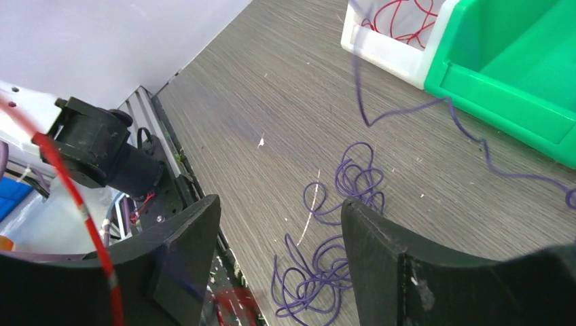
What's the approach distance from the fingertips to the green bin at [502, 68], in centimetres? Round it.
15 centimetres
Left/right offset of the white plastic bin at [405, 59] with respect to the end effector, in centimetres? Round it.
right 11 centimetres
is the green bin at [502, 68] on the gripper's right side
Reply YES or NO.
YES
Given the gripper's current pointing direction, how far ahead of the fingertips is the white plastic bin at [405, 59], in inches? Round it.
6 inches
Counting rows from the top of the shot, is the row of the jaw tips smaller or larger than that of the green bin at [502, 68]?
larger
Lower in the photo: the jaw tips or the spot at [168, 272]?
the spot at [168, 272]
